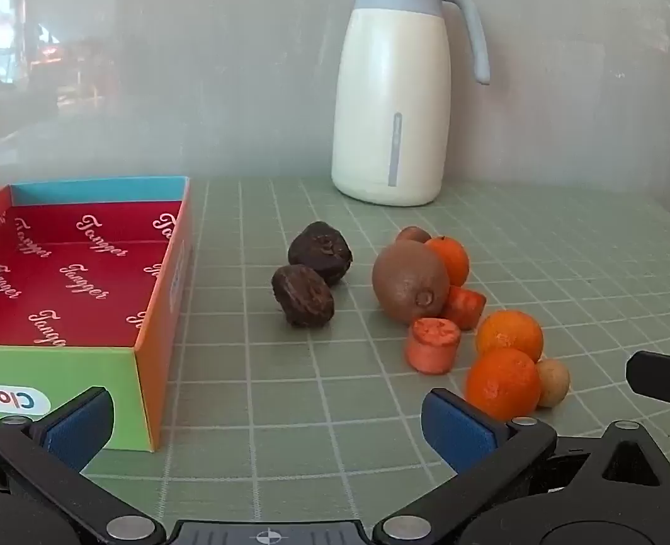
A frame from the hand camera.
From the viewpoint of this photo, the point at x=565, y=382 is 22.7 cm away.
Seen from the camera, the point at x=442, y=338 lies at a depth of 25.0 cm.
The depth at the point at x=389, y=228 is 44.5 cm.
From the lens, the point at x=269, y=169 is about 58.9 cm away.
From the lens, the point at x=633, y=25 is about 57.6 cm away.
Of the point at x=599, y=388 and the point at x=287, y=192, the shallower in depth is the point at x=599, y=388.
A straight line from the point at x=269, y=169 to the point at x=389, y=228 would be 21.6 cm long.
